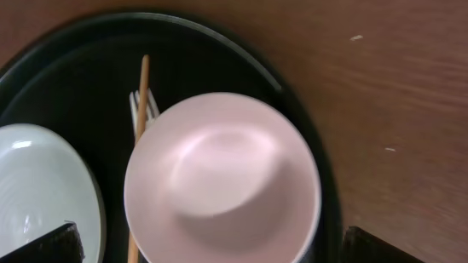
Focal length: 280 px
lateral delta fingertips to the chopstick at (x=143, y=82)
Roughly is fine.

6 cm left

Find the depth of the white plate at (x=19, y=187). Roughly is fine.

26 cm

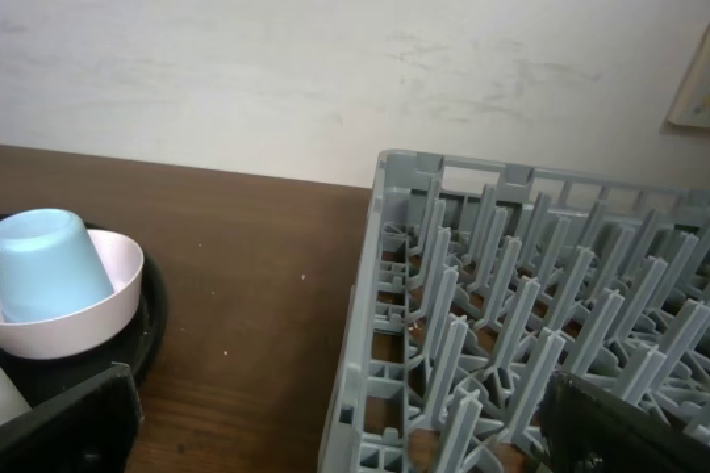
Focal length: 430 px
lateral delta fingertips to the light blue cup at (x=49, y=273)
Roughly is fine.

20 cm left

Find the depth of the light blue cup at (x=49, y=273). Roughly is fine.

28 cm

